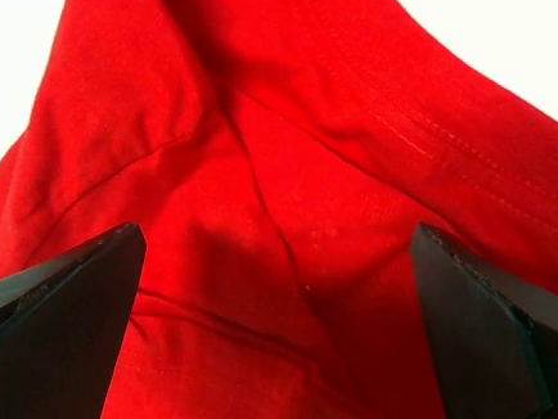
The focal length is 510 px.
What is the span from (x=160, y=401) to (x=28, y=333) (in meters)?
0.101

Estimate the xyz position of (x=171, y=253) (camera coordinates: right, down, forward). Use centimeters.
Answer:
(-3.8, 1.5, 18.1)

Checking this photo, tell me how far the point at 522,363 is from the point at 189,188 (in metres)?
0.126

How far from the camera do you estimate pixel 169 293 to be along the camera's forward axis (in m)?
0.182

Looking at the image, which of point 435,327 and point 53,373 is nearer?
point 53,373

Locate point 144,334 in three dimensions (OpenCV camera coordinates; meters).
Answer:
(-0.048, 0.044, 0.184)

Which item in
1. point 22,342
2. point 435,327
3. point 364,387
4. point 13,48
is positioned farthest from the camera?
point 13,48

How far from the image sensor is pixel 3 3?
0.233 meters

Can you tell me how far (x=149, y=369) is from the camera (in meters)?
0.181

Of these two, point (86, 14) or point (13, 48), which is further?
point (13, 48)

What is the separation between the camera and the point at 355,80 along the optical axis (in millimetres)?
151

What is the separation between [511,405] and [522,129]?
0.249 feet

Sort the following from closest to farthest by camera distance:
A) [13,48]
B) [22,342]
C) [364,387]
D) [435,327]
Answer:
[22,342] → [435,327] → [364,387] → [13,48]

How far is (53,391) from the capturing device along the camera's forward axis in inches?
3.94

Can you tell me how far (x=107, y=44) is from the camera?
18.0cm

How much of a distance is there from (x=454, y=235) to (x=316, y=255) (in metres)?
0.042

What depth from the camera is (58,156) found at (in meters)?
0.189

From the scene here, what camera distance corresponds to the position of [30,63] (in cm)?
22.5

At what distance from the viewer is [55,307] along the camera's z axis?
0.099 meters

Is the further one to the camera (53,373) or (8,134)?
(8,134)

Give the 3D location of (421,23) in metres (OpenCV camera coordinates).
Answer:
(0.042, -0.055, 0.145)

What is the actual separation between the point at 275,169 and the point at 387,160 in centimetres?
3.8

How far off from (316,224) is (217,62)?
0.066 meters
